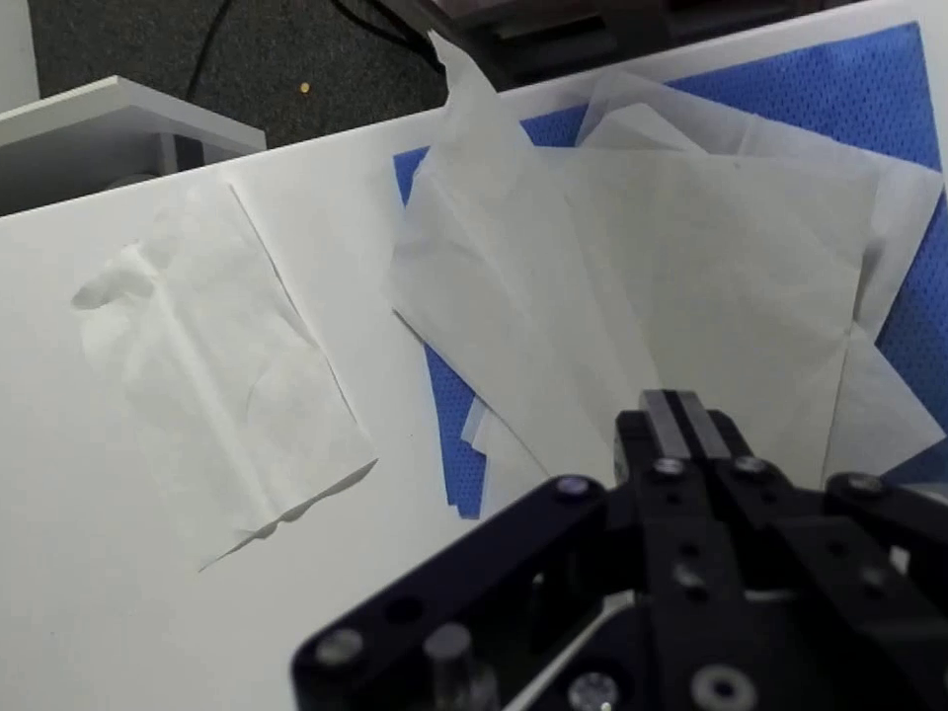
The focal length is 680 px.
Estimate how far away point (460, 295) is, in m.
0.341
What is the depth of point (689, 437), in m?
0.144
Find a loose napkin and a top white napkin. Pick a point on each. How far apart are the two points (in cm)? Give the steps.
Loose napkin: at (222, 376), depth ≈ 40.7 cm
Top white napkin: at (589, 286), depth ≈ 31.9 cm
Offset across the image ≈ 21.9 cm
Depth offset = 40.7 - 31.9 = 8.8 cm
Distance = sqrt(offset across the image^2 + depth offset^2) = sqrt(21.9^2 + 8.8^2) = 23.6 cm
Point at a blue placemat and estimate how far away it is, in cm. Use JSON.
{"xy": [932, 356], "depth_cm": 28.2}
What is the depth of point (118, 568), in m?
0.441
